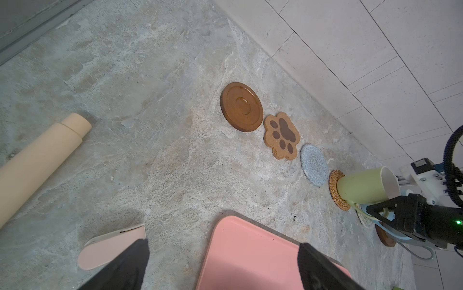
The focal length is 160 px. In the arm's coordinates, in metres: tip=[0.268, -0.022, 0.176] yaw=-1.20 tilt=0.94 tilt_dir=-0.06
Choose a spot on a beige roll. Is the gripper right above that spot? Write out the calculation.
Beige roll: at (37, 160)
Going straight down, the gripper lands at: (168, 227)
Error right in the picture ≈ -0.146 m
Error up in the picture ≈ 0.066 m
Picture right, in the arm's axes = (cos(yaw), sin(yaw)) = (cos(-1.20), sin(-1.20)) = (0.362, -0.932)
Picture up, in the arm's axes = (-sin(yaw), cos(yaw)) = (0.932, 0.362)
Move = error right × picture right + error up × picture up = -0.146 × (0.362, -0.932) + 0.066 × (0.932, 0.362) = (0.009, 0.160) m
Goal = tip + move = (0.268, -0.022) + (0.009, 0.160) = (0.277, 0.138) m
Distance to move = √(0.009² + 0.160²) = 0.160 m
Lined up (within 0.02 m)? 0.160 ≥ 0.02, so no
